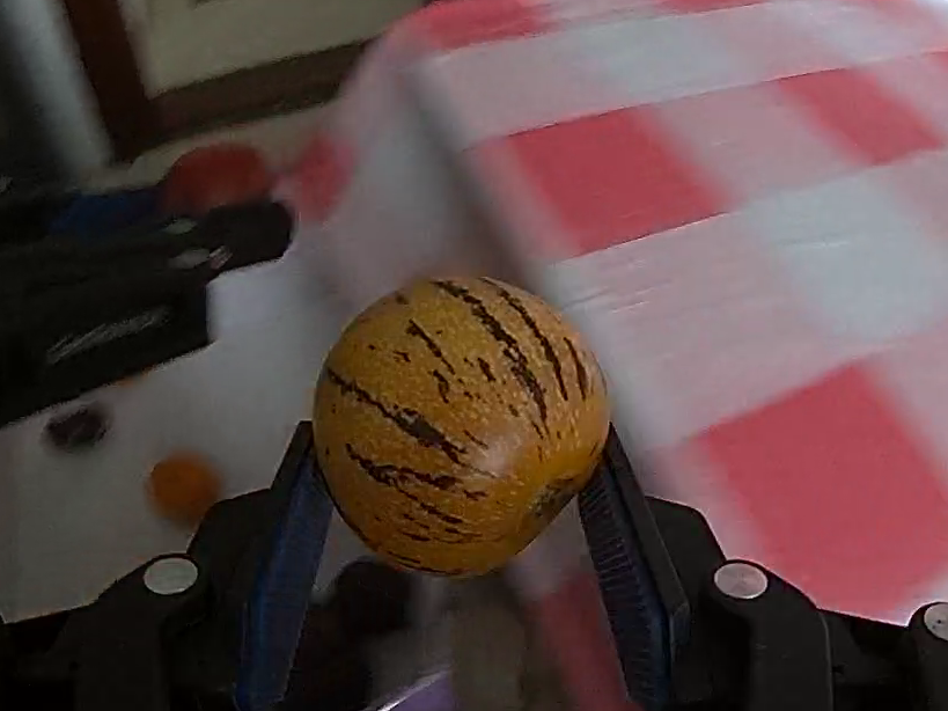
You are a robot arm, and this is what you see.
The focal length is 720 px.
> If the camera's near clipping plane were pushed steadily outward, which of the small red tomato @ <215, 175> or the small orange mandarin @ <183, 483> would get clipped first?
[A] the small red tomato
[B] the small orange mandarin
A
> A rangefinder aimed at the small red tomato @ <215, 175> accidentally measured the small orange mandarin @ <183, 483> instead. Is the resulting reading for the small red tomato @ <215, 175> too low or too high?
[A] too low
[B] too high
B
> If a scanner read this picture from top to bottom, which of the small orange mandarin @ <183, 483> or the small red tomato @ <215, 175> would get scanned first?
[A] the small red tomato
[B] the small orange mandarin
A
